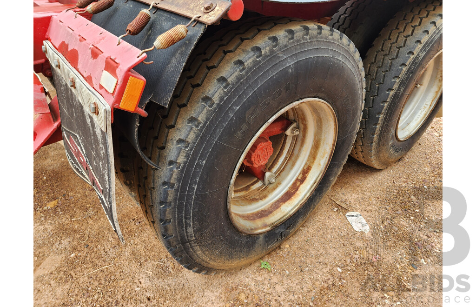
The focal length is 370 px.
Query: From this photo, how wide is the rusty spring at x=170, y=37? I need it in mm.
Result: Around 41 mm.
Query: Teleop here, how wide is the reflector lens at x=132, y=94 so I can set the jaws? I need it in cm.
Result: Around 4.7 cm.
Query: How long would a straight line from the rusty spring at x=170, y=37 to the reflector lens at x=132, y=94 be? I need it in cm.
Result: Around 19.6 cm.
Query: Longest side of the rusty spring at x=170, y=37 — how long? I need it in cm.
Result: Around 21.2 cm.
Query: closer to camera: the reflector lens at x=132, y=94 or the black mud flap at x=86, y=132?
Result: The reflector lens.
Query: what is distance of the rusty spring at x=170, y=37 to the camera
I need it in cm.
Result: Around 106.5 cm.
